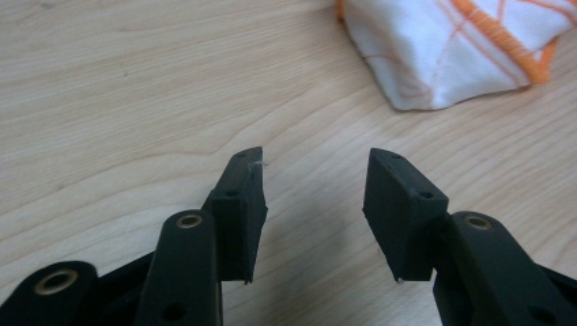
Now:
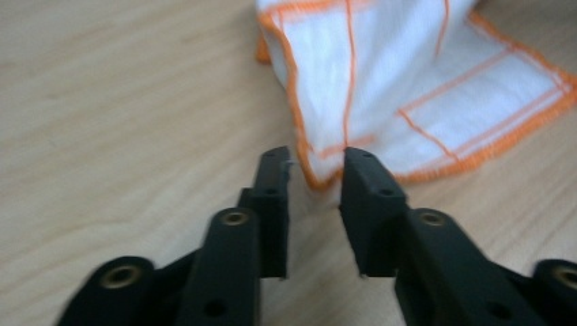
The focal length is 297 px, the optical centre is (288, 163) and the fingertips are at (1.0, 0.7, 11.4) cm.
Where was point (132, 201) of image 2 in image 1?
[213, 136]
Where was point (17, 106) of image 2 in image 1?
[87, 35]
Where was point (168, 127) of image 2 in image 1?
[247, 71]
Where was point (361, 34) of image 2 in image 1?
out of view
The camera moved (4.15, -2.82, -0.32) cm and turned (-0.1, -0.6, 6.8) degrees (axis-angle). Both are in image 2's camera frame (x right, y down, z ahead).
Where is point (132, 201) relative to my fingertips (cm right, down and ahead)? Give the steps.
Match in image 1: (213, 136)
Lens distortion: small
Corrected for the turn = (213, 136) rotated by (0.1, 0.6, -6.8) degrees = (214, 144)
Shift in x = 214 - 132 = 82 px
Pixels from centre = 214 - 288 = -74 px
Depth = (focal length * move right - pixels from centre * move ahead) / shift = (297 * 4.15 - (-74) * (-0.32)) / 82 = (1232.55 - 23.68) / 82 = 1208.87 / 82 = 14.7 cm
Right of the camera = (x - centre x) * depth / focal length = (132 - 288) * 14.7 / 297 = -7.7 cm
Down from the camera = (y - centre y) * depth / focal length = (201 - 163) * 14.7 / 297 = 1.9 cm
From the fingertips = (right, down, depth) - fingertips = (-7.7, 1.9, 14.7) - (1.0, 0.7, 11.4) = (-8.7, 1.2, 3.3) cm
Between the fingers? no
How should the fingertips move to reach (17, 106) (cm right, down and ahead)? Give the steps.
Match in image 1: (87, 35)
Lens distortion: small
Corrected for the turn = (87, 35) rotated by (0.1, 0.6, -6.8) degrees = (78, 60)
Shift in x = 78 - 17 = 61 px
Pixels from centre = 78 - 288 = -210 px
Depth = (focal length * move right - pixels from centre * move ahead) / shift = (297 * 4.15 - (-210) * (-0.32)) / 61 = (1232.55 - 67.2) / 61 = 1165.35 / 61 = 19.1 cm
Right of the camera ≈ -17.7 cm
Down from the camera ≈ -3.7 cm
From the fingertips = (right, down, depth) - fingertips = (-17.7, -3.7, 19.1) - (1.0, 0.7, 11.4) = (-18.7, -4.4, 7.7) cm
Between the fingers? no
